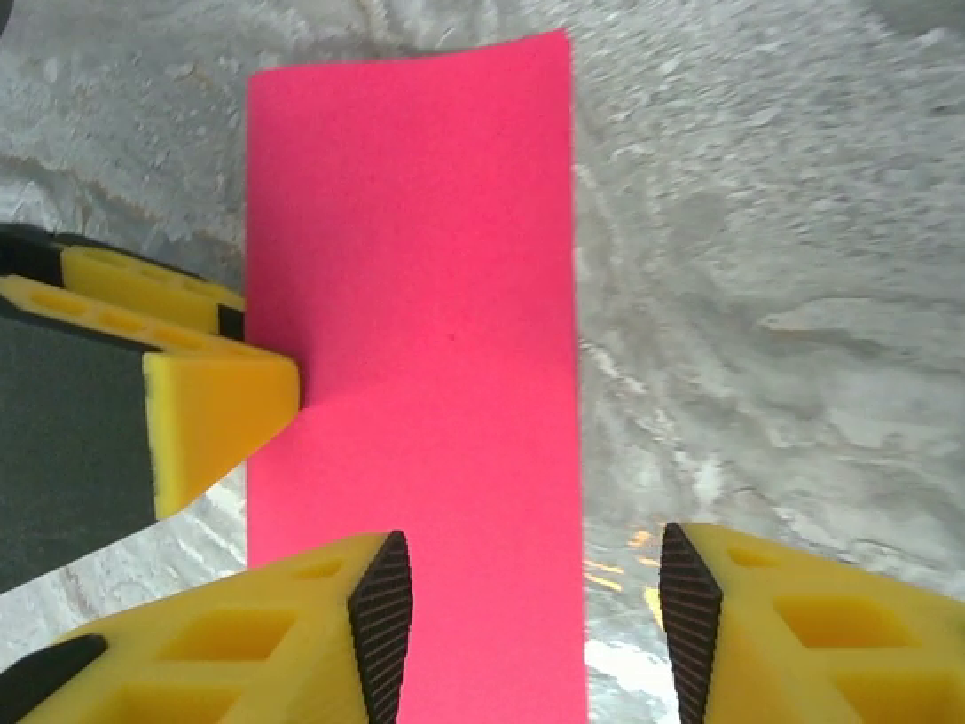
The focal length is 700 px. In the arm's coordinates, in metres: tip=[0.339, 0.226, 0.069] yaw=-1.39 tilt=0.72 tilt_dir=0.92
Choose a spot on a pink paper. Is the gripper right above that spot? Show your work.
Pink paper: at (408, 258)
Going straight down, the gripper lands at: (672, 487)
Error right in the image: about -0.060 m
Error up in the image: about 0.051 m
Image right, in the arm's axes = (cos(yaw), sin(yaw)) = (cos(-1.39), sin(-1.39)) = (0.180, -0.984)
Image up, in the arm's axes = (-sin(yaw), cos(yaw)) = (0.984, 0.180)
Move = error right * image right + error up * image up = -0.060 * (0.180, -0.984) + 0.051 * (0.984, 0.180) = (0.039, 0.068) m
New position = tip + move = (0.339, 0.226) + (0.039, 0.068) = (0.378, 0.294) m
Distance to move = sqrt(0.039^2 + 0.068^2) = 0.078 m
Lined up (within 0.02 m)? 0.078 >= 0.02, so no
